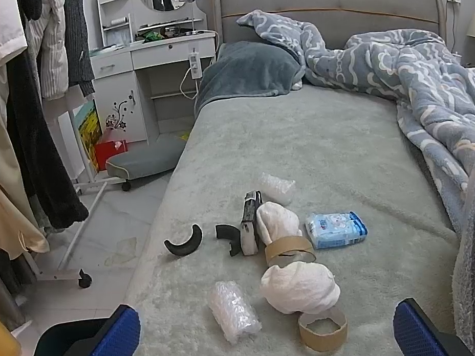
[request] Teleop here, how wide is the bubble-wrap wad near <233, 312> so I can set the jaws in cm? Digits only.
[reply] 3.6
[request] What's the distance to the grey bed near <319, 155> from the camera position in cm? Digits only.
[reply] 62.8
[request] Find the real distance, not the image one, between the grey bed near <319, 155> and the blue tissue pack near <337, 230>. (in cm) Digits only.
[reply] 27.3
